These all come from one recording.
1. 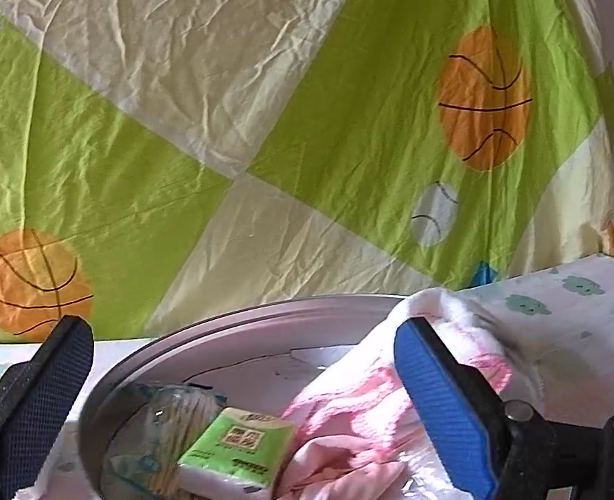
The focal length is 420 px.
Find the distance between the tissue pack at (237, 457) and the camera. 0.205 m.
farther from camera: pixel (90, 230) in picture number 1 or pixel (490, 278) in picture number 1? Pixel (490, 278) in picture number 1.
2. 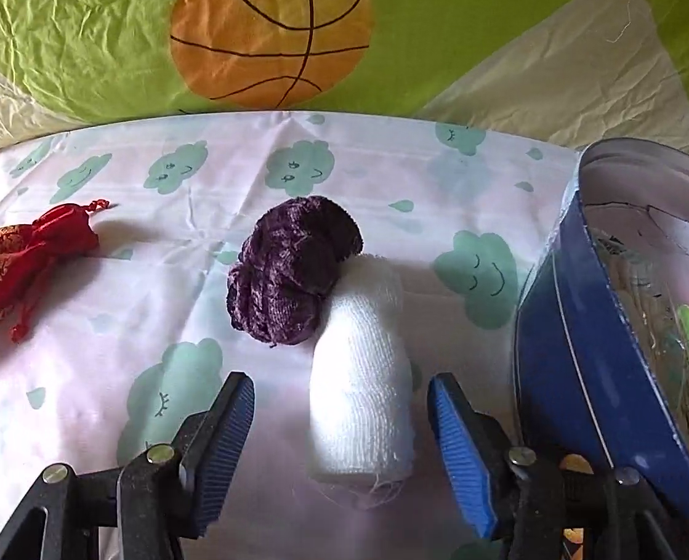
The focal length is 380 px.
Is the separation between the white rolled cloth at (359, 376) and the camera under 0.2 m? Yes.
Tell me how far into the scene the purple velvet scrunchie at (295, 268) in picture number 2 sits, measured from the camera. 0.117 m.
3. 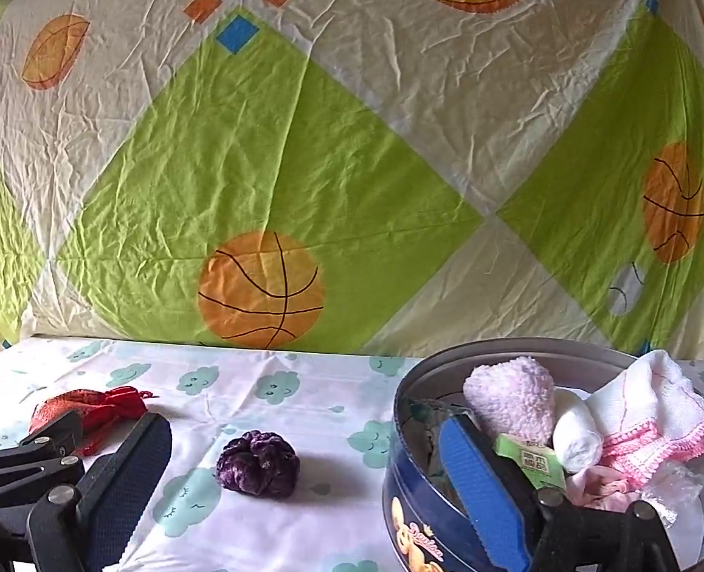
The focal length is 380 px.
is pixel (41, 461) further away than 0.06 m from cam Yes.
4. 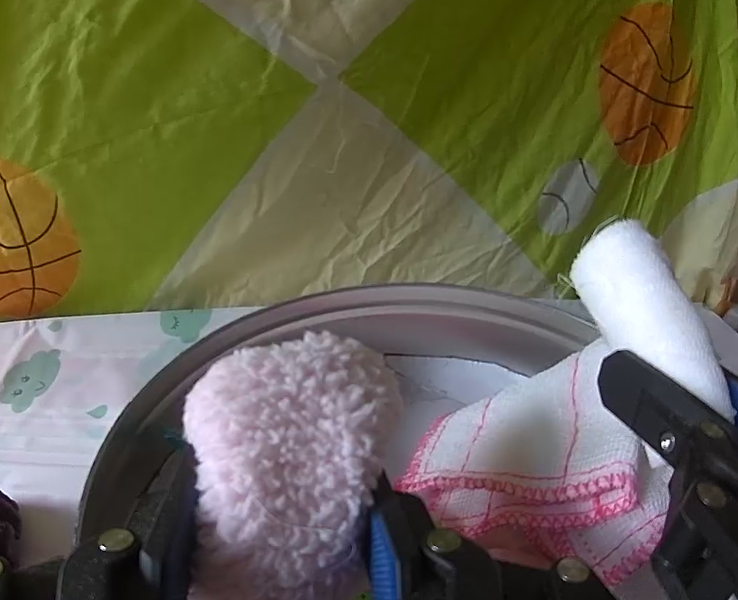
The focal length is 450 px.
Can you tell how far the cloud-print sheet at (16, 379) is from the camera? 0.234 m.
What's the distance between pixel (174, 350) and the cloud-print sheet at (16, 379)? 0.122 m.
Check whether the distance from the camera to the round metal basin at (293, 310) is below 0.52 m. Yes.
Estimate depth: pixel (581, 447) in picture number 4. 0.150 m.
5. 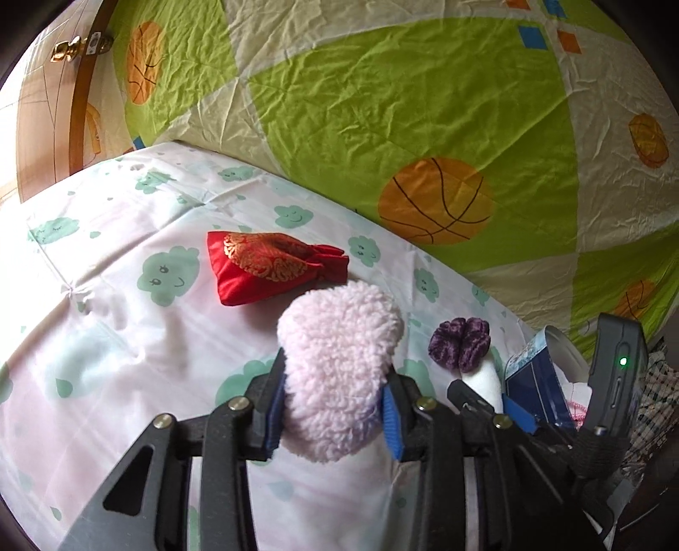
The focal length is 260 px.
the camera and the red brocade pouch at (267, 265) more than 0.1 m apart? Yes.
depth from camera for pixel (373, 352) 0.096 m.
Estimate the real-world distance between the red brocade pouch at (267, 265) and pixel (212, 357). 0.072 m.
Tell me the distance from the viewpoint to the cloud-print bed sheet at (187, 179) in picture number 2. 0.231 m.
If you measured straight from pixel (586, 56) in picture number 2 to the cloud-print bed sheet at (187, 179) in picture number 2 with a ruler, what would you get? 0.314 m.
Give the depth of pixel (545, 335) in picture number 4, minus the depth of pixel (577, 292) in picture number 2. 0.146 m.
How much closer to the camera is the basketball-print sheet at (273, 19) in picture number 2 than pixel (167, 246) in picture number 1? 0.212 m.
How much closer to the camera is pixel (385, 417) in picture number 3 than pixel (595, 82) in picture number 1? 0.100 m.
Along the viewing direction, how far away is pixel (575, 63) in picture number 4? 0.295 m.
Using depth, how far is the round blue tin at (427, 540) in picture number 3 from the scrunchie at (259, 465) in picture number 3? 0.116 m.
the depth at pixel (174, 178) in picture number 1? 0.393 m.
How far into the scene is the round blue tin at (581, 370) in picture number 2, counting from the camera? 0.090 m.
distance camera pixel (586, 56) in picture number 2 0.212 m.
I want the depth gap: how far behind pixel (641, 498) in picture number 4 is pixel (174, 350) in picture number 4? 0.163 m.
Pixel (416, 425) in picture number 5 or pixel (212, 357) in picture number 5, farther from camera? Pixel (212, 357) in picture number 5.
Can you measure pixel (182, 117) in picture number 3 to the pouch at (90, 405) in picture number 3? 0.312 m.
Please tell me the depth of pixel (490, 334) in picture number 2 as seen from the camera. 0.154 m.
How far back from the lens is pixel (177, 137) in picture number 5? 0.326 m.
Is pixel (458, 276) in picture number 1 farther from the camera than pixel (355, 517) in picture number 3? Yes.
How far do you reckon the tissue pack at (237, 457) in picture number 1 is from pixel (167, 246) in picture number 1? 0.267 m.
